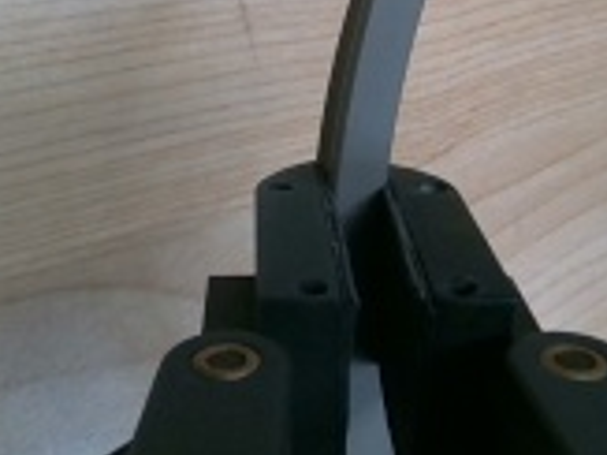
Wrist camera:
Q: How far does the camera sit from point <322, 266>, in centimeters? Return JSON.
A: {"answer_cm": 8.4}
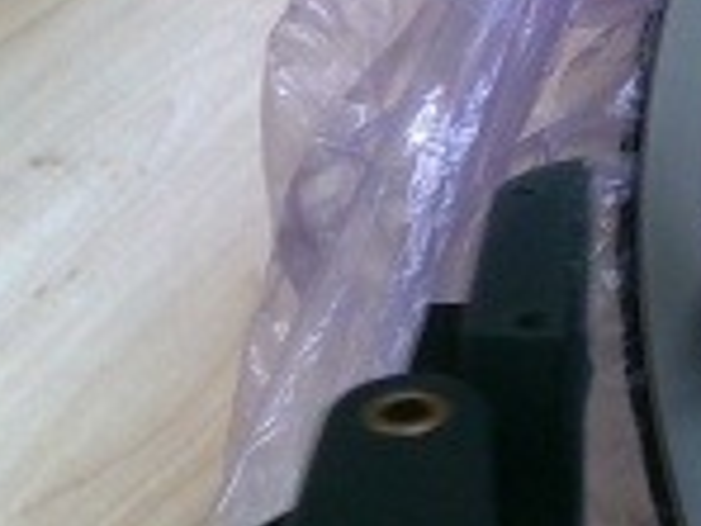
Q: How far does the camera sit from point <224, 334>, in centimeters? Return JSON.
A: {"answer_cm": 36.2}
